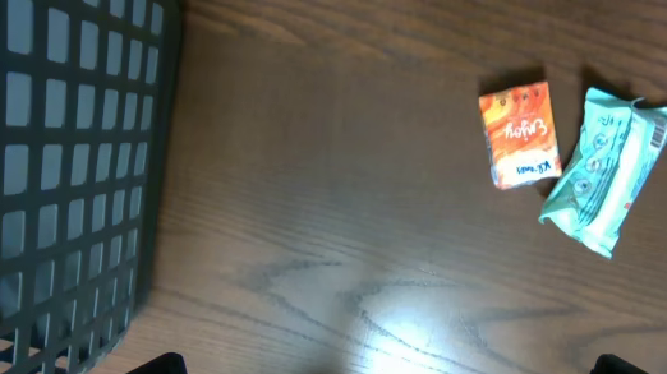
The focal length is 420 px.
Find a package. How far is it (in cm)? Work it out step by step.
Pixel: (626, 133)
Endpoints: (579, 240), (634, 101)
Apparent size = sqrt((634 - 579)**2 + (240 - 101)**2) = 149 px
Actual size ~ 11.6 cm
Depth = focal length * actual size / apparent size = 420 * 11.6 / 149 = 32.7 cm
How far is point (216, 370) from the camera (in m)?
0.42
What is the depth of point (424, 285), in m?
0.38
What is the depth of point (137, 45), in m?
0.29
